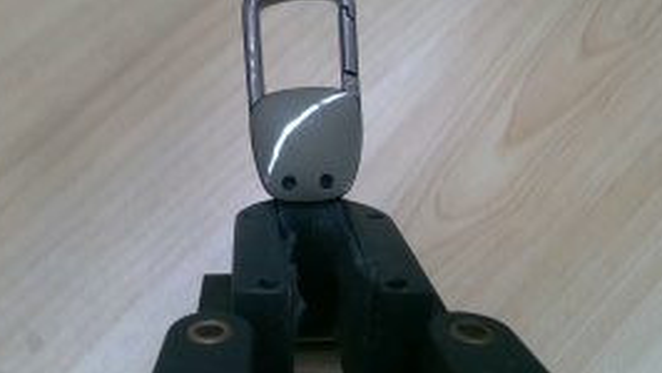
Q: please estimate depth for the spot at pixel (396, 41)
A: 9 in or so.
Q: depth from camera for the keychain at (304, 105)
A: Looks like 5 in.
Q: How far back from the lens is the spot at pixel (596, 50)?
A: Roughly 10 in from the viewpoint.
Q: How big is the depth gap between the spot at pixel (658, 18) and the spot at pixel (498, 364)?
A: It's 7 in farther away.
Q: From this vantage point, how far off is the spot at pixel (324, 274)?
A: It's 4 in away.
